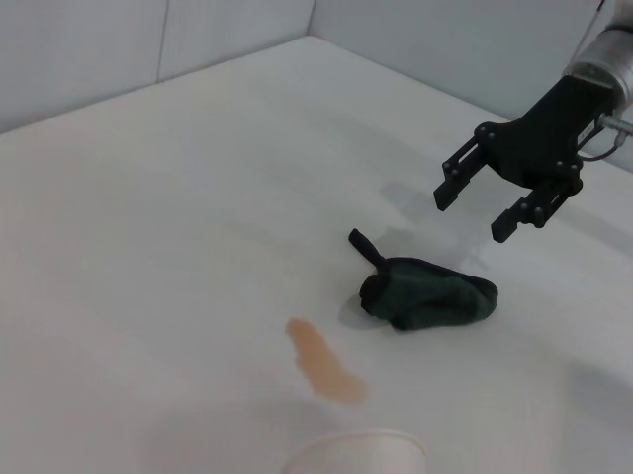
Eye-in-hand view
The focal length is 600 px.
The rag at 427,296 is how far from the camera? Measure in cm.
44.7
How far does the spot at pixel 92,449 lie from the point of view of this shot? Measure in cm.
31.0
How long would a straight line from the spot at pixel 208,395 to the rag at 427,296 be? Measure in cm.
18.0
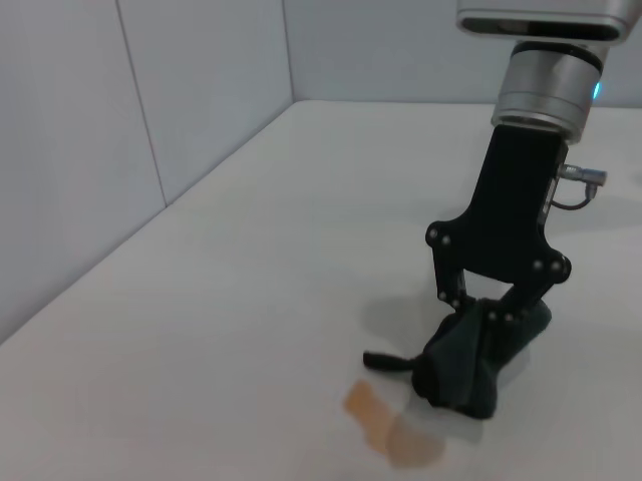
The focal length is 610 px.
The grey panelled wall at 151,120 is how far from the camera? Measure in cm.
66.1
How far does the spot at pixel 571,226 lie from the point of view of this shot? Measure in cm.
60.3
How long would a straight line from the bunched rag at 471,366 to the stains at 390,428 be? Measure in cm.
6.7
